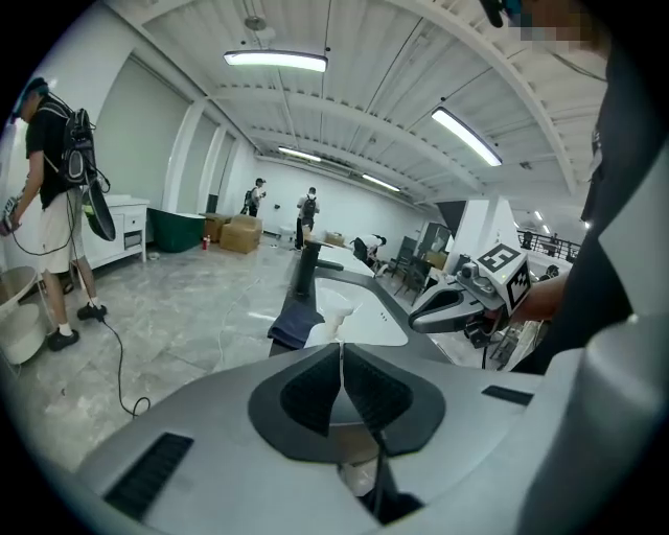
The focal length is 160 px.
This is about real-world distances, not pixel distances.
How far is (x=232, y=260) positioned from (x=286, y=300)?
8.341 ft

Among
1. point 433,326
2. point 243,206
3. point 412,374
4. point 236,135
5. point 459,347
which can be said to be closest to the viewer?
point 412,374

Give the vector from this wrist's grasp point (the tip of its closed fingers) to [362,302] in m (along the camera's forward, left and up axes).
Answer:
(0.529, -0.095, -0.092)

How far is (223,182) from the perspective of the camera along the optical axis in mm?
3427

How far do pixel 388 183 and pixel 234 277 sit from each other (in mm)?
4569

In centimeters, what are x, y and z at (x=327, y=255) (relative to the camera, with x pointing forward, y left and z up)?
(223.2, 13.4, 17.1)

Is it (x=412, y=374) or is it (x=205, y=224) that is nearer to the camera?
(x=412, y=374)

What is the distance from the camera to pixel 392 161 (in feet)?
10.801

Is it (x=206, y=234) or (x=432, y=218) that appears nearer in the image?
(x=206, y=234)

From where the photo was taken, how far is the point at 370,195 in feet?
15.680

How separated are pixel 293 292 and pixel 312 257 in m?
0.135

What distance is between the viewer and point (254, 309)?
57.61 inches

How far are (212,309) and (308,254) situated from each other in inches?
54.58

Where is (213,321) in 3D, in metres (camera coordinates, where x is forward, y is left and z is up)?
(1.114, 1.056, -0.462)

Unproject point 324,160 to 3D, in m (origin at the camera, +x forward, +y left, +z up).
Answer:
(4.056, 0.364, 3.108)

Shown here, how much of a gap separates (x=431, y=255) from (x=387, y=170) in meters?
2.543

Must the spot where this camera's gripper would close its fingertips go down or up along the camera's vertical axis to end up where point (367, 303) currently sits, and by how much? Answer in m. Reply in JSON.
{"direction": "down", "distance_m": 0.097}

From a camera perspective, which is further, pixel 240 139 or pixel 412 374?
pixel 240 139

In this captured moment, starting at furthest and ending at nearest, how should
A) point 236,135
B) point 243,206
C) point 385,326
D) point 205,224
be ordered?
point 243,206 > point 236,135 > point 205,224 > point 385,326

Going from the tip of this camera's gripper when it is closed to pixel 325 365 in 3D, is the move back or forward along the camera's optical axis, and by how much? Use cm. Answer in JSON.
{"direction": "back", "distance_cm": 2.4}

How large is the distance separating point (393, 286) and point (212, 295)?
3.590m

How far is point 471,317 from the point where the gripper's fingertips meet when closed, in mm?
192

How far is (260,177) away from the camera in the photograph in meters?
4.526

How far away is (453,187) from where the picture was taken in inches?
127.05

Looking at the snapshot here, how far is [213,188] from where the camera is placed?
10.464 feet

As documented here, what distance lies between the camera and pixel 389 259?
17.126 ft

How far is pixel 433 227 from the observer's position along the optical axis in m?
4.215
